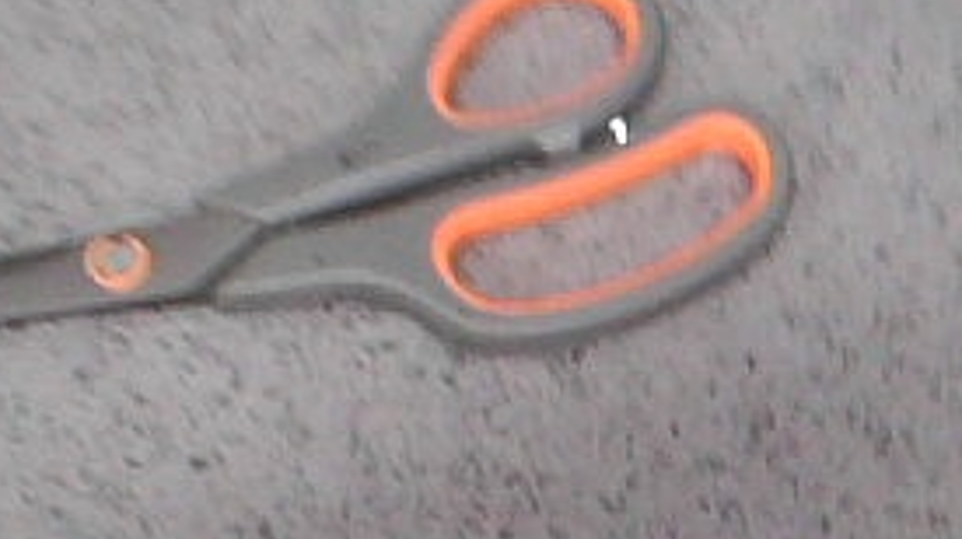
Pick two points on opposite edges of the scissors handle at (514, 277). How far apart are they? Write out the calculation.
True span ≈ 2.9 cm
Opposite edges: (489, 188), (534, 343)
Apparent span = √((534 − 489)² + (343 − 188)²) = 161 px
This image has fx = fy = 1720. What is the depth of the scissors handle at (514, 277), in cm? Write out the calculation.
Depth = focal length × true span ÷ apparent span = 1720 × 2.9 ÷ 161 = 31.0 cm
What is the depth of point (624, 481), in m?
0.298
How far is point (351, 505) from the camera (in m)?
0.294
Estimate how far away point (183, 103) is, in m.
0.323
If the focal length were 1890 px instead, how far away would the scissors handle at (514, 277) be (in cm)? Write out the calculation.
Depth = focal length × true span ÷ apparent span = 1890 × 2.9 ÷ 161 = 34.0 cm
